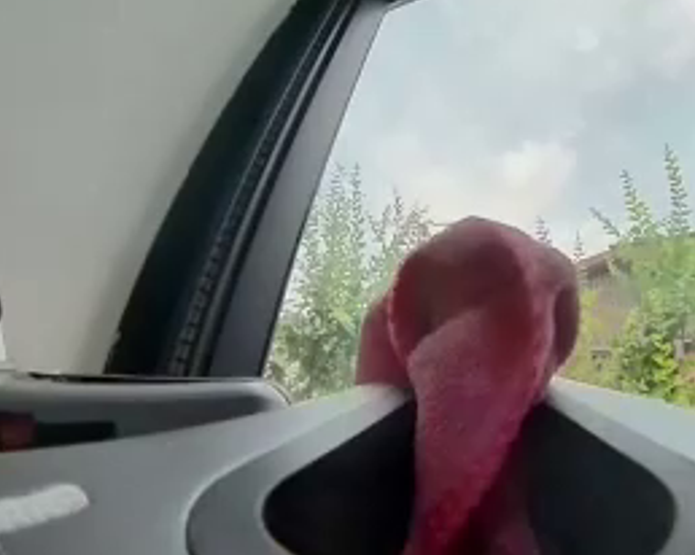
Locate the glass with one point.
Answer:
(575,152)

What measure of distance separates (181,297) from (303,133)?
215mm

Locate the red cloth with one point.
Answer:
(467, 499)

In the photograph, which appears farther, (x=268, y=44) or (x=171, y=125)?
(x=268, y=44)

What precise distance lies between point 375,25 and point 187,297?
1.579 feet

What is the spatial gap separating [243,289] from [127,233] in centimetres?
11.2

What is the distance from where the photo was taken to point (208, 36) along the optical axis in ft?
1.35

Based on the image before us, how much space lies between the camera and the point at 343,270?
3243 mm

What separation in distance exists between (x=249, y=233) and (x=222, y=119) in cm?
13.0

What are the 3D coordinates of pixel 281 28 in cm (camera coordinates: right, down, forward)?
(-10.3, -31.2, 48.2)

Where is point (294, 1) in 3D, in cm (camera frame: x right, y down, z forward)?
(-9.5, -37.1, 50.1)

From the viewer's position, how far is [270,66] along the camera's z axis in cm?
46.2

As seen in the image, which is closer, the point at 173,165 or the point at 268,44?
the point at 173,165

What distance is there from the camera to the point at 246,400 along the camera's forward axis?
6.04 inches

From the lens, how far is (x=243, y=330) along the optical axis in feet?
1.29

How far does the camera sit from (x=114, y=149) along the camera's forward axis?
1.149 ft

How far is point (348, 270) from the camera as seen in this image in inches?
126.84

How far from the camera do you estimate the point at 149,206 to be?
37.6cm
